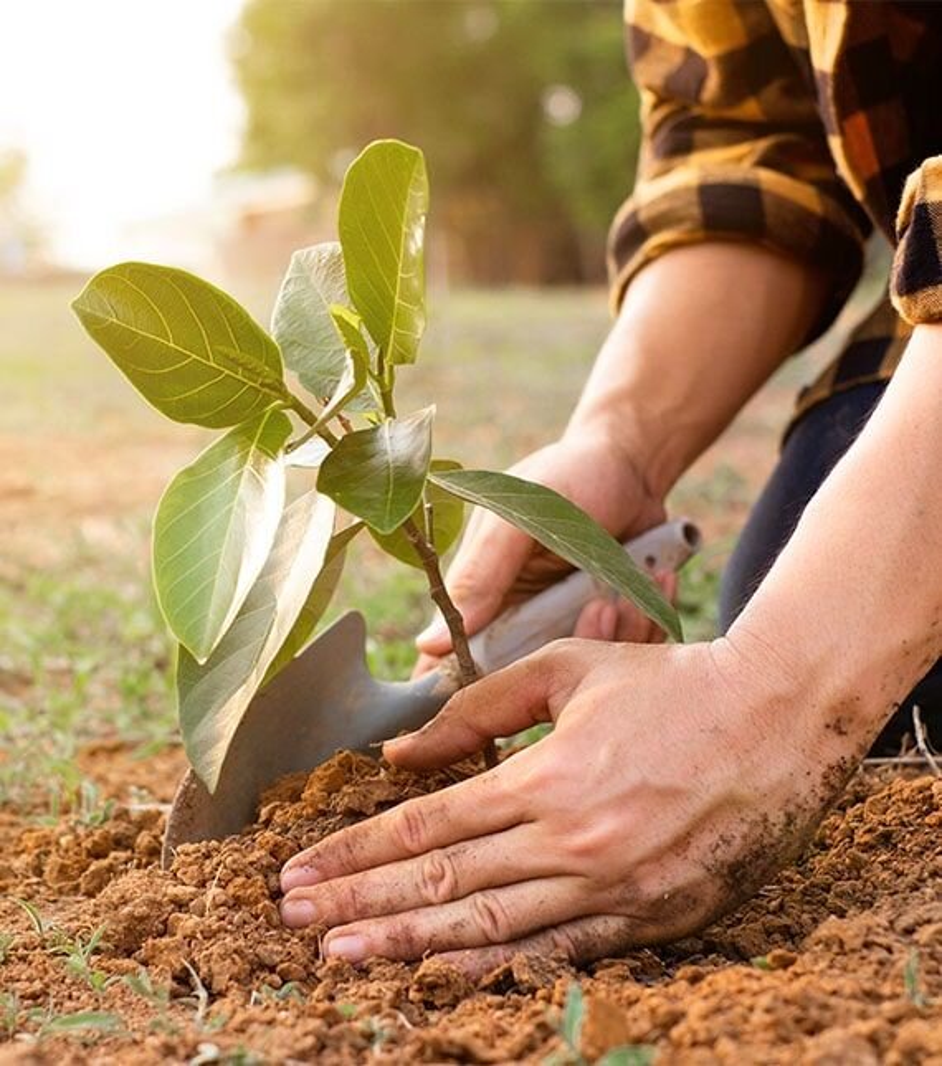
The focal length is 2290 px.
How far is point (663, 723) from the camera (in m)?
0.762
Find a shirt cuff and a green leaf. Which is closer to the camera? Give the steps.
Shirt cuff: pixel (737, 220), depth ≈ 108.6 cm
Green leaf: pixel (250, 638), depth ≈ 79.9 cm
Comparison: 79.9 < 108.6
Answer: green leaf
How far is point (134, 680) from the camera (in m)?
1.224
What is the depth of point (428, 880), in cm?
77.8
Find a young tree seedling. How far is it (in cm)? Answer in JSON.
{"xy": [321, 428], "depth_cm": 78.2}
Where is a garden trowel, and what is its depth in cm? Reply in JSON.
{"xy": [367, 703], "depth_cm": 94.1}
